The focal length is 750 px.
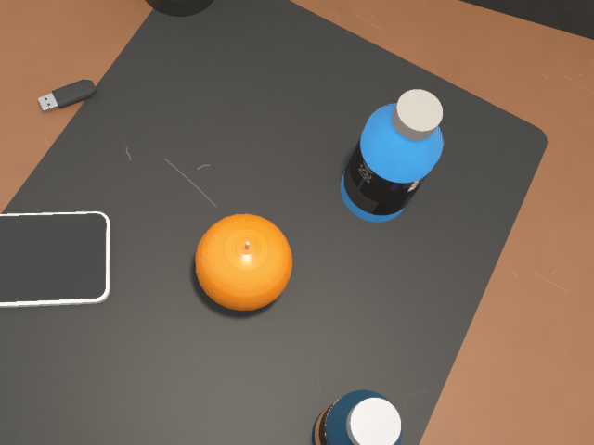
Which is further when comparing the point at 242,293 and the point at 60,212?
the point at 60,212

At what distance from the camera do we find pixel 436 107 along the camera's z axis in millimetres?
475

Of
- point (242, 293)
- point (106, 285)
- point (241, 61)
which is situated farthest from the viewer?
point (241, 61)

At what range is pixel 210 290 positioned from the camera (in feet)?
1.67

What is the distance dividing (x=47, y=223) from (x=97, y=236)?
3.7cm

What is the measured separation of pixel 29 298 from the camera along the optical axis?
1.715ft

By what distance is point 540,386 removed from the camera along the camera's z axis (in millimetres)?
555

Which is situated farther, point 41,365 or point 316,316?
point 316,316

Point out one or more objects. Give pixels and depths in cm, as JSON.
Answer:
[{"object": "bottle", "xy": [358, 421], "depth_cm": 43.2}, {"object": "USB stick", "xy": [68, 95], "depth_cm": 58.0}]

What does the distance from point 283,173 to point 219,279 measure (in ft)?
0.41

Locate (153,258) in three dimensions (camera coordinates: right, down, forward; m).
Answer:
(-0.106, 0.026, 0.552)

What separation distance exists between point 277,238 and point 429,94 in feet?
0.46

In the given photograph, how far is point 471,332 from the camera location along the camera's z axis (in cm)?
56.3

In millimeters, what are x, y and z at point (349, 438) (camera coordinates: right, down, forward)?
(31, 129, 442)

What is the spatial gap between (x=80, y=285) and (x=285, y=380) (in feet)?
0.53

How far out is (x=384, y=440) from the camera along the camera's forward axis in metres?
0.43

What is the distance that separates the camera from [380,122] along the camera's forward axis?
1.628ft

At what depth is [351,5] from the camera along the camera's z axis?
0.66 metres
